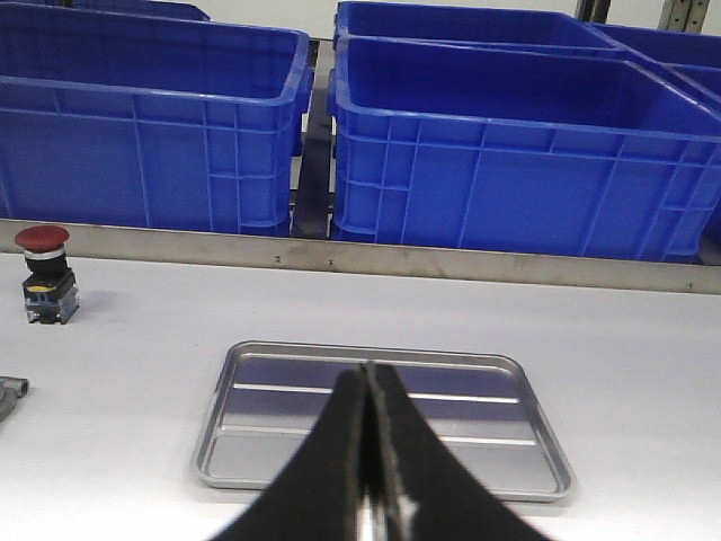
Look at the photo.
<question>Which one's further back, the spot at (x=81, y=291) or the spot at (x=572, y=36)?</question>
<answer>the spot at (x=572, y=36)</answer>
<question>How far from the camera would you say the spot at (x=183, y=361) is? Use centimeters.</question>
<answer>about 44.2 centimetres</answer>
<question>How long would a straight line from the spot at (x=408, y=383) to the spot at (x=394, y=445) be? Use centimeters.</question>
<answer>about 36.3 centimetres</answer>
<question>Figure out the depth difference between the spot at (x=408, y=383) and the closer spot at (x=394, y=445)
Use centimeters.</question>
<answer>about 35.4 centimetres</answer>
<question>Depth estimate for the spot at (x=446, y=95), please. Use centimeters.</question>
<answer>about 83.5 centimetres</answer>
<question>Depth estimate for the spot at (x=128, y=265), please. Use centimeters.</question>
<answer>about 58.2 centimetres</answer>
<question>What's the length of the vector from the spot at (x=446, y=95) to the spot at (x=81, y=291)? Use centimeters.</question>
<answer>about 57.1 centimetres</answer>
<question>distance between the spot at (x=128, y=265) and the spot at (x=572, y=36)? Use centimeters.</question>
<answer>about 86.0 centimetres</answer>
